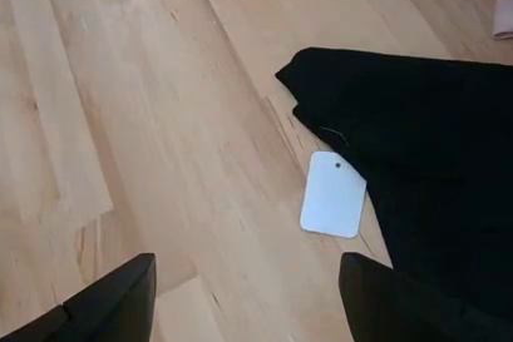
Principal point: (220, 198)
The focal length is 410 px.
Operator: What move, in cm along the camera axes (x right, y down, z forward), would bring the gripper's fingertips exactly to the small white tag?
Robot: (6.5, -2.9, 14.6)
